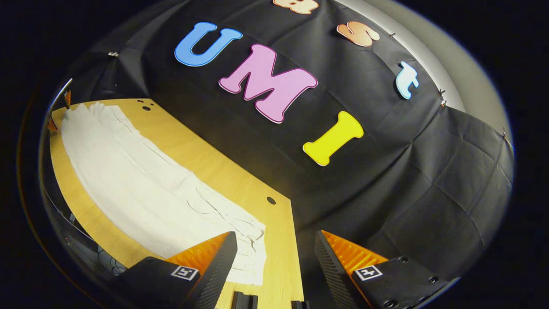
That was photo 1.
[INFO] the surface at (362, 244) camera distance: 60.8 centimetres
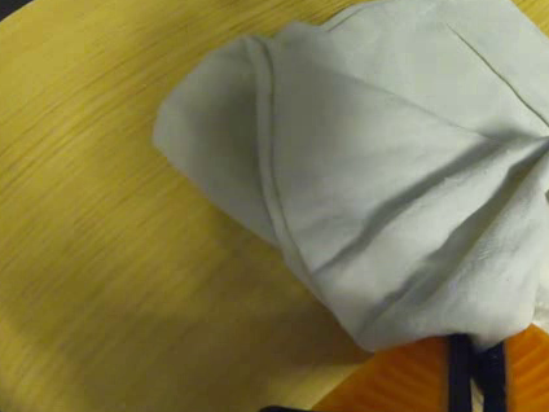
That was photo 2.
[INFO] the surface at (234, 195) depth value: 15.9 centimetres
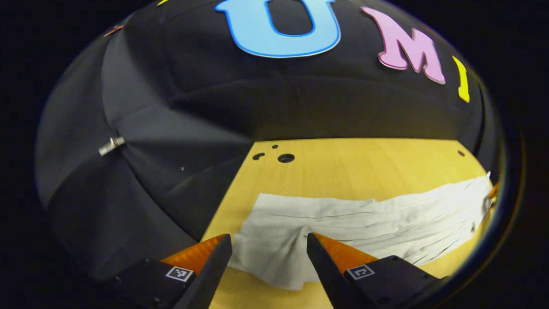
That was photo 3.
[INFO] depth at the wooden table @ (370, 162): 43.1 centimetres
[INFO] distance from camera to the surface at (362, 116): 48.8 centimetres
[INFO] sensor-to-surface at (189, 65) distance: 37.5 centimetres
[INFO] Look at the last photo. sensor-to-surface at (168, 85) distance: 40.0 centimetres
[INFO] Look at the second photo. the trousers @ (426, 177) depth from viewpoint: 14.8 centimetres
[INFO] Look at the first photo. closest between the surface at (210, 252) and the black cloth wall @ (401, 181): the surface at (210, 252)
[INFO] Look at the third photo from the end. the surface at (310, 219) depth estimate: 89.2 centimetres
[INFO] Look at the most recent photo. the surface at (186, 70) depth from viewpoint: 38.3 centimetres
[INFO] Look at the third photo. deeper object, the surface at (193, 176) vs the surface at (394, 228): the surface at (193, 176)
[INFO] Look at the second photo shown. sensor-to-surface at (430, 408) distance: 8.2 centimetres
